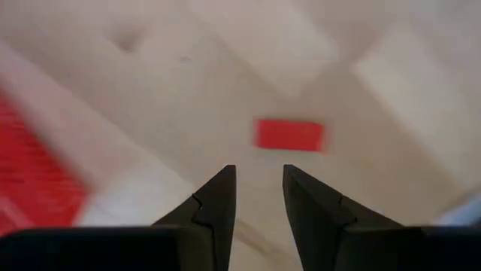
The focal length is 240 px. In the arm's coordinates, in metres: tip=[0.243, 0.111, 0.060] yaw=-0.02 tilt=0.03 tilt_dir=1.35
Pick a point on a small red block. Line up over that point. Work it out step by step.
Small red block: at (289, 134)
Spot straight below the gripper: (254, 128)
Offset right in the picture ≈ 0.026 m
Offset up in the picture ≈ -0.004 m
Picture right, in the arm's axes = (cos(yaw), sin(yaw)) = (cos(-0.02), sin(-0.02)) = (1.000, -0.020)
Picture up, in the arm's axes = (-sin(yaw), cos(yaw)) = (0.020, 1.000)
Move = offset right · picture right + offset up · picture up = 0.026 · (1.000, -0.020) + (-0.004) · (0.020, 1.000) = (0.026, -0.005) m
Goal = tip + move = (0.243, 0.111) + (0.026, -0.005) = (0.269, 0.106) m
Length of the move = √(0.026² + (-0.005)²) = 0.026 m
Lined up to begin with (within 0.02 m)? 0.026 ≥ 0.02, so no
